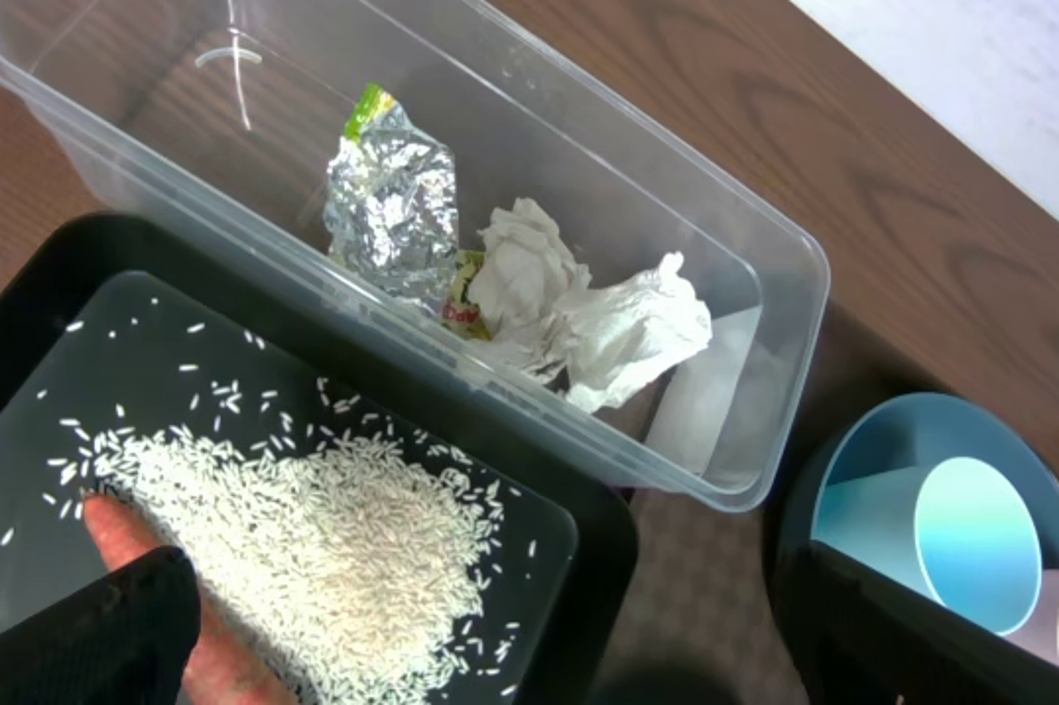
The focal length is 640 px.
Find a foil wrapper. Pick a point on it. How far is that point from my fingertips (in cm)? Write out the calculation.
Where the fingertips would meet: pixel (476, 578), depth ≈ 9.5 cm
Foil wrapper: pixel (392, 166), depth ≈ 28.5 cm
Ahead = object depth - fingertip depth = 28.5 - 9.5 = 19.0 cm
Right of the fingertips ≈ -3.9 cm
Down from the fingertips ≈ -11.6 cm
Straight-line distance = sqrt(ahead^2 + right^2 + down^2) = sqrt(19.0^2 + (-3.9)^2 + (-11.6)^2) = 22.6 cm
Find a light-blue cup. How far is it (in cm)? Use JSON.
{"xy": [939, 511], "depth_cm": 31.0}
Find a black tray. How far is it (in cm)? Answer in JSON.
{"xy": [117, 278], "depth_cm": 27.1}
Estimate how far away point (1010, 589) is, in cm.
29.0
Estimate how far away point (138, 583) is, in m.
0.08
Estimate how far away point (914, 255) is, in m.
0.45
